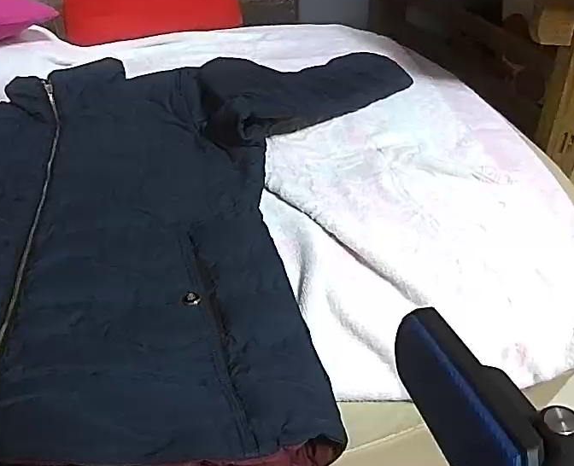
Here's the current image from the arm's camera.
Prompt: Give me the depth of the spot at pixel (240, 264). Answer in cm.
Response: Looks like 48.2 cm.

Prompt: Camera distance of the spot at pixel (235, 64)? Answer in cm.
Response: It's 69.9 cm away.

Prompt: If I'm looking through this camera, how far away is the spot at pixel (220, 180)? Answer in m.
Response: Its depth is about 0.580 m.

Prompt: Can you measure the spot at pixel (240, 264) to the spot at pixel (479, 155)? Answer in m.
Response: Straight line: 0.383 m.

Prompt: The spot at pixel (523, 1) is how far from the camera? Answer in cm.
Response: It's about 99.2 cm away.

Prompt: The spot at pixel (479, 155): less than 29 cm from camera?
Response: No

